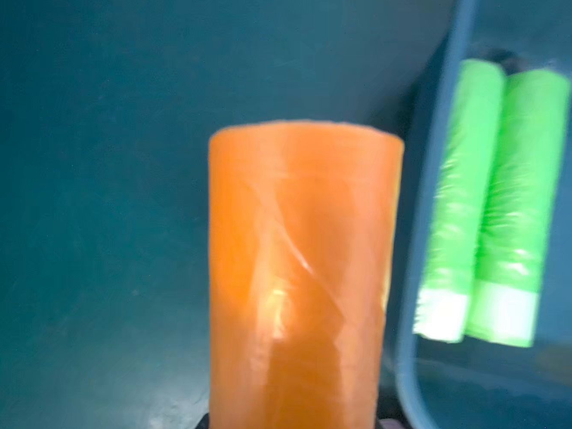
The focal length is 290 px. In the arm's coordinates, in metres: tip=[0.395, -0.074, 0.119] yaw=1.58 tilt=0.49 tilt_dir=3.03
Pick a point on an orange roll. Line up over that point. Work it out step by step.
Orange roll: at (303, 179)
Where the gripper would land: (272, 329)
Gap right in the picture ≈ 0.002 m
Gap up in the picture ≈ 0.062 m
Picture right, in the arm's axes = (cos(yaw), sin(yaw)) = (cos(1.58), sin(1.58)) = (-0.009, 1.000)
Picture up, in the arm's axes = (-sin(yaw), cos(yaw)) = (-1.000, -0.009)
Move = gap right × picture right + gap up × picture up = 0.002 × (-0.009, 1.000) + 0.062 × (-1.000, -0.009) = (-0.062, 0.001) m
Target = tip + move = (0.395, -0.074) + (-0.062, 0.001) = (0.333, -0.073) m
Length of the move = √((-0.062)² + 0.001²) = 0.062 m
Lined up before moving (within 0.02 m)? 0.062 ≥ 0.02, so no
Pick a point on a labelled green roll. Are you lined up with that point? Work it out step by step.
Labelled green roll: at (446, 281)
Where the gripper would land: (272, 329)
Gap right in the picture ≈ 0.094 m
Gap up in the picture ≈ 0.034 m
Picture right, in the arm's axes = (cos(yaw), sin(yaw)) = (cos(1.58), sin(1.58)) = (-0.009, 1.000)
Picture up, in the arm's axes = (-sin(yaw), cos(yaw)) = (-1.000, -0.009)
Move = gap right × picture right + gap up × picture up = 0.094 × (-0.009, 1.000) + 0.034 × (-1.000, -0.009) = (-0.035, 0.094) m
Target = tip + move = (0.395, -0.074) + (-0.035, 0.094) = (0.360, 0.020) m
Length of the move = √((-0.035)² + 0.094²) = 0.100 m
Lined up (within 0.02 m)? 0.100 ≥ 0.02, so no
